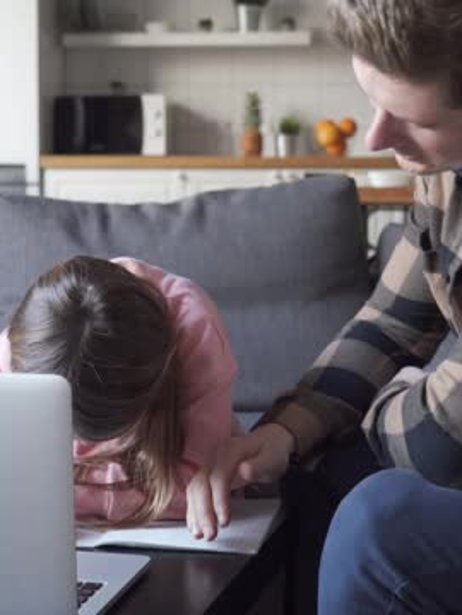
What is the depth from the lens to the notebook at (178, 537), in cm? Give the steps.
Edge pixels: (76, 529), (271, 528)
Real span across the line of sight: about 21.2 cm
Span in pixels = sqrt((271 - 76)^2 + (529 - 528)^2) = 195 px
Focal length: about 1180 px
Depth = focal length * real span / span in pixels = 1180 * 21.2 / 195 = 128.3 cm
